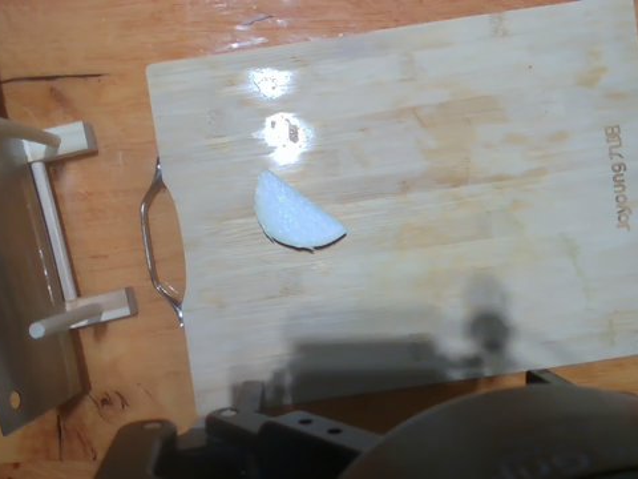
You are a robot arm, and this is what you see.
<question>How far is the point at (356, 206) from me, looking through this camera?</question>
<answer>It's 16.2 inches away.</answer>
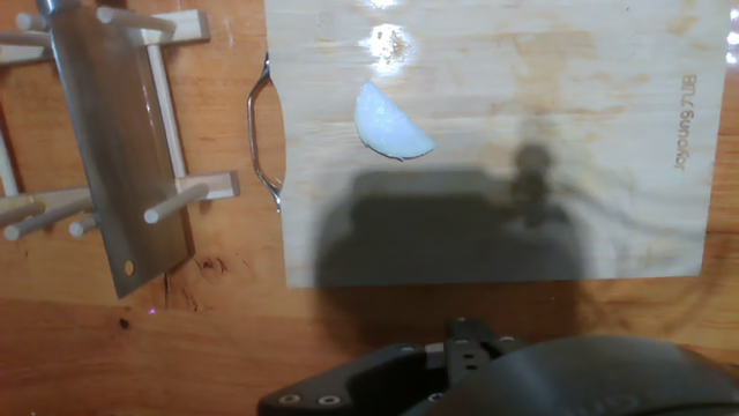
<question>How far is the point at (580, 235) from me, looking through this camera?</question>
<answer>It's 16.1 inches away.</answer>
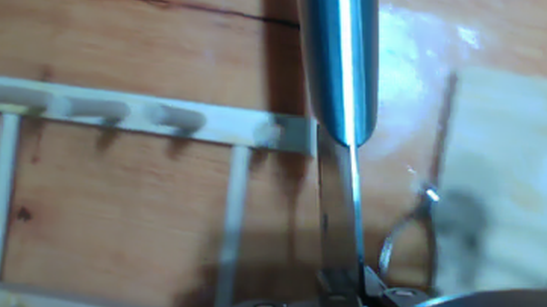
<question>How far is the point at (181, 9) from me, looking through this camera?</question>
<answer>It's 15.1 inches away.</answer>
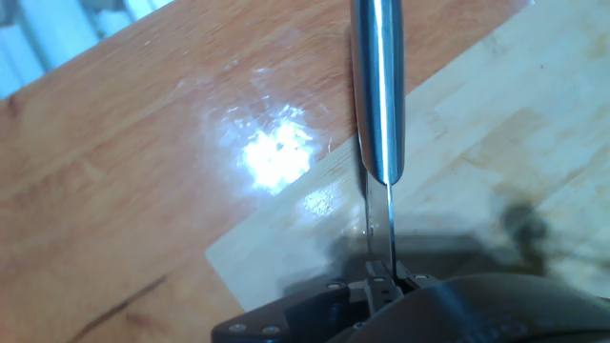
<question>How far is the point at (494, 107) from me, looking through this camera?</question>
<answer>It's 11.8 inches away.</answer>
